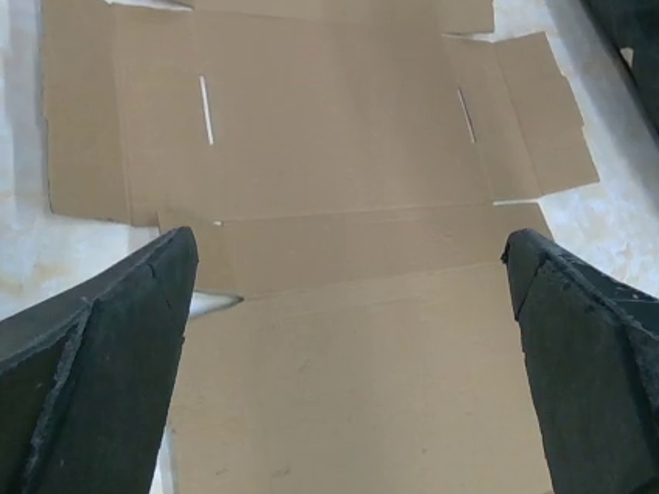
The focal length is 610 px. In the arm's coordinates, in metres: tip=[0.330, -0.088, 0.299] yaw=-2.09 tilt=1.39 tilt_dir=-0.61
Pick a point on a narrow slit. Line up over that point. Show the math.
Narrow slit: at (202, 81)
Going straight down, the gripper lands at: (172, 397)
Gap right in the picture ~ -0.012 m (measured in the arm's xy plane; from this camera angle, the point appears right of the landing spot)
Gap up in the picture ~ 0.232 m
Picture right, in the arm's axes = (cos(yaw), sin(yaw)) = (cos(-2.09), sin(-2.09)) = (-0.496, -0.868)
Picture up, in the arm's axes = (-sin(yaw), cos(yaw)) = (0.868, -0.496)
Move = gap right * picture right + gap up * picture up = -0.012 * (-0.496, -0.868) + 0.232 * (0.868, -0.496) = (0.207, -0.105) m
Goal = tip + move = (0.330, -0.088) + (0.207, -0.105) = (0.537, -0.193) m
Distance to move = sqrt(0.207**2 + (-0.105)**2) = 0.232 m
Already lined up (within 0.02 m)? 0.232 >= 0.02, so no
